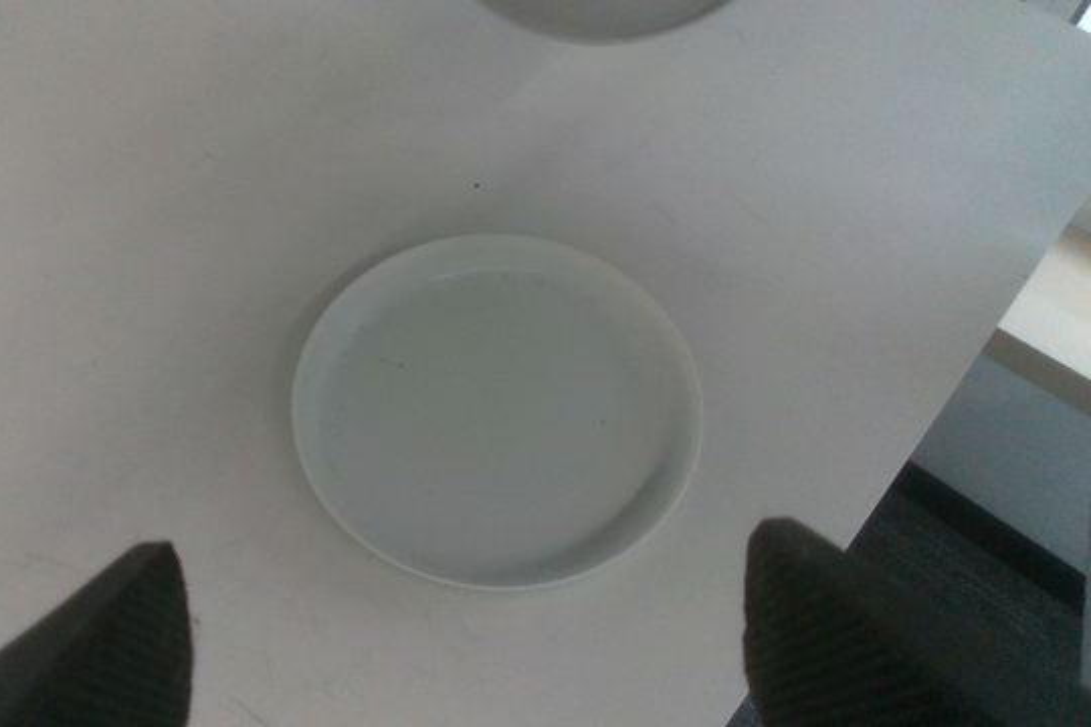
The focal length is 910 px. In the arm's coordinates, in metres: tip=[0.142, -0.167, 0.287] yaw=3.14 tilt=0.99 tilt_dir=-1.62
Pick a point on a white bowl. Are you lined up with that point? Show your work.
White bowl: at (496, 404)
Spot straight below the gripper: below the picture
Gap right in the picture ~ 0.034 m
Gap up in the picture ~ 0.197 m
Picture right, in the arm's axes = (cos(yaw), sin(yaw)) = (cos(3.14), sin(3.14)) = (-1.000, 0.002)
Picture up, in the arm's axes = (-sin(yaw), cos(yaw)) = (-0.002, -1.000)
Move = gap right * picture right + gap up * picture up = 0.034 * (-1.000, 0.002) + 0.197 * (-0.002, -1.000) = (-0.034, -0.197) m
Target = tip + move = (0.142, -0.167) + (-0.034, -0.197) = (0.108, -0.364) m
Length of the move = sqrt((-0.034)**2 + (-0.197)**2) = 0.200 m
Lined up (within 0.02 m)? 0.200 >= 0.02, so no
